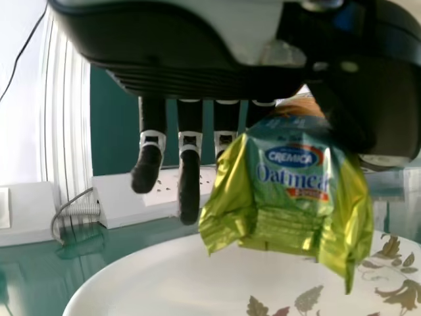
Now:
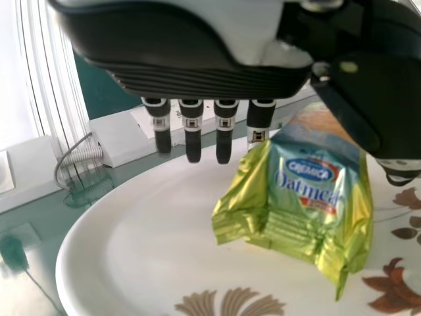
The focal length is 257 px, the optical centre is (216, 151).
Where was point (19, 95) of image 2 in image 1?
[30, 138]
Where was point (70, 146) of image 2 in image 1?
[70, 198]
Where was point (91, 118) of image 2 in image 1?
[94, 175]
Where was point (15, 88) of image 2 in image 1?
[28, 130]
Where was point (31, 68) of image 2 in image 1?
[47, 115]
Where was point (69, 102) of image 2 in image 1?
[76, 155]
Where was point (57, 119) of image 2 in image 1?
[62, 169]
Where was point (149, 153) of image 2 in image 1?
[144, 220]
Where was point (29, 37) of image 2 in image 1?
[50, 85]
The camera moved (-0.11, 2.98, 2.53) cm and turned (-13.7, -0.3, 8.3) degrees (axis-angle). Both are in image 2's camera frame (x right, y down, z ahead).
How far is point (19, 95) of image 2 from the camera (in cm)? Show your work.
Match in image 1: (30, 138)
Lens distortion: too large to triangulate
Estimated depth ≈ 36.9 cm
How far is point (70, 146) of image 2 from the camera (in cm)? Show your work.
Match in image 1: (70, 198)
Lens distortion: too large to triangulate
Estimated depth ≈ 42.3 cm
